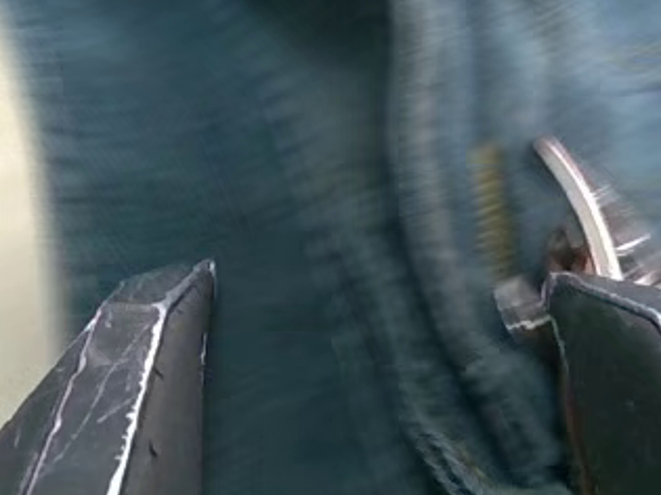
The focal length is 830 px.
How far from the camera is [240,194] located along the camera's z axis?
10.6 cm

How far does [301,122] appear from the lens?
0.356 ft

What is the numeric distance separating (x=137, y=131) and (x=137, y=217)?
1.2 centimetres

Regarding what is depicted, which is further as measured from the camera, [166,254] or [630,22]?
[630,22]

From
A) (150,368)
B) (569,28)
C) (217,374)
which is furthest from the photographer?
(569,28)

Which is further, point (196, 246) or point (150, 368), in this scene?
point (196, 246)

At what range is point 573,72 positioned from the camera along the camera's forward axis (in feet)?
0.41

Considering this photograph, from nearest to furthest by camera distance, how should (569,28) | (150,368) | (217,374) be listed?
(150,368) → (217,374) → (569,28)

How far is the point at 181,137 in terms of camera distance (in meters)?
0.11

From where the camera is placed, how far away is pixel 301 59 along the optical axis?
4.37 inches

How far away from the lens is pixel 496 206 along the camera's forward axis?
4.06 inches

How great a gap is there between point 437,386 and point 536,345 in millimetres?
13

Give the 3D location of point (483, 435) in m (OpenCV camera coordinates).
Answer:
(0.018, 0.021, 0.095)

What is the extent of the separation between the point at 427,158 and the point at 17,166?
55 mm

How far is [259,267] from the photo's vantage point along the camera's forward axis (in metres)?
0.10

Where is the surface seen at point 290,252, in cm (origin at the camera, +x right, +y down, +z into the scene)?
(-0.5, 0.1, 10.4)

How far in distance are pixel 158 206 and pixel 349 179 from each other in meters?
0.02

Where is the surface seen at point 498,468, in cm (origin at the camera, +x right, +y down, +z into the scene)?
(1.9, 2.5, 9.3)

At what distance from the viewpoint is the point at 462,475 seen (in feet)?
0.30

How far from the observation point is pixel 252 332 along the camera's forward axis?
10.0cm

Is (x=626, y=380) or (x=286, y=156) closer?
(x=626, y=380)
